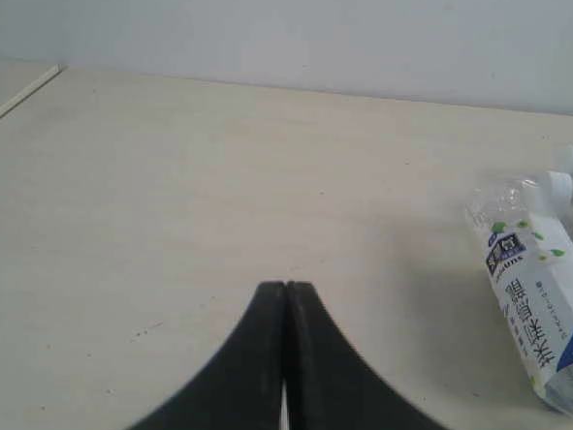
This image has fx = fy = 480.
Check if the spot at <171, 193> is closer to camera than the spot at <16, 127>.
Yes.
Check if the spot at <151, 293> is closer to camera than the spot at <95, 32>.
Yes.
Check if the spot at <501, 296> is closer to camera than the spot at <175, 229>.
Yes.
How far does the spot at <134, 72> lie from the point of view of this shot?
The camera is 0.663 m from the spot at <134, 72>.
